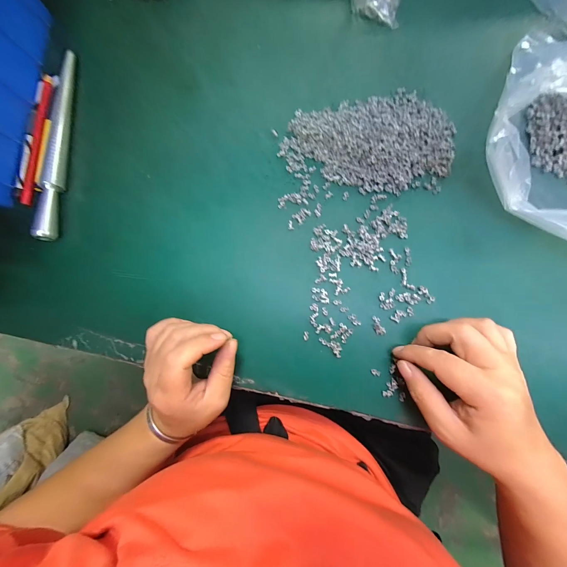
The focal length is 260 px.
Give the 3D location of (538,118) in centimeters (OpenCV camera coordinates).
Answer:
(25.1, -16.3, 25.7)

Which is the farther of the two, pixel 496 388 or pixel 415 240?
pixel 415 240

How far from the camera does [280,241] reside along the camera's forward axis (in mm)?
274

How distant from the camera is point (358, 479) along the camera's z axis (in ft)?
0.75

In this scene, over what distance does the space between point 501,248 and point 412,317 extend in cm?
10.7

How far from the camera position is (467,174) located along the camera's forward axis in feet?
0.86

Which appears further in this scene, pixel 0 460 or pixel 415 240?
pixel 0 460

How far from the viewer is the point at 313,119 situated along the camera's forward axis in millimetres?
280

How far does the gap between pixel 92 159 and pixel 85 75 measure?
4.22 inches

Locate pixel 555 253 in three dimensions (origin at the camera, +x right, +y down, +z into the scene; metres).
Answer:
(0.259, -0.029, 0.248)

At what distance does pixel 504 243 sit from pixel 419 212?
0.273ft

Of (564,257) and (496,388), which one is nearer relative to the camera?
(496,388)

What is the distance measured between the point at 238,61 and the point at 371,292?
12.17 inches

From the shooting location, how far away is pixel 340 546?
0.538 ft

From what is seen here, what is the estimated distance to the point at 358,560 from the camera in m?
0.16

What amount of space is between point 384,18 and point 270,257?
296 mm

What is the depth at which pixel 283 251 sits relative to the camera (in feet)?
0.90

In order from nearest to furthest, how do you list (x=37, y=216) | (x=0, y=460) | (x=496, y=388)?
(x=496, y=388), (x=37, y=216), (x=0, y=460)

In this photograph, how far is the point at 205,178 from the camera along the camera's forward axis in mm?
292

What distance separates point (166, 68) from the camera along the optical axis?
31.7cm

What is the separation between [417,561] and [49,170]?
48.0cm

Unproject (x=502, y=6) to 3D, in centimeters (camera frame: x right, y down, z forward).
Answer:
(24.0, -30.4, 28.5)

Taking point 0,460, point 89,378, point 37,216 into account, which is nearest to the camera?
point 37,216
